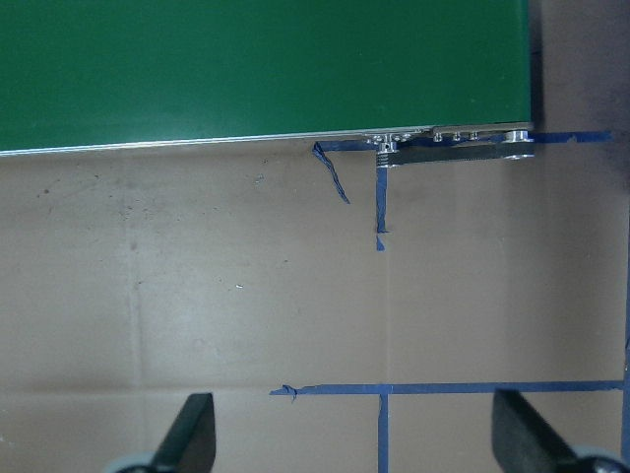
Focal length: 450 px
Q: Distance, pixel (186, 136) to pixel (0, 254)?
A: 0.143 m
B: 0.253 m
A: B
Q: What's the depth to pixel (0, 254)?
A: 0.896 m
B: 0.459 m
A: B
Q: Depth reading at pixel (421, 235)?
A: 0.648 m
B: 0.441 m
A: B
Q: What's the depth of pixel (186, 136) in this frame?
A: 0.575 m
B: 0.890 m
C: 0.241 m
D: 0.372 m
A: D
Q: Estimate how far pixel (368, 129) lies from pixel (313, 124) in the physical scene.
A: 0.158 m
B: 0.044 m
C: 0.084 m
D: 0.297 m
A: B
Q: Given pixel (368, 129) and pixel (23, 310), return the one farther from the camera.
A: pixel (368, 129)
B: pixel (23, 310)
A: B
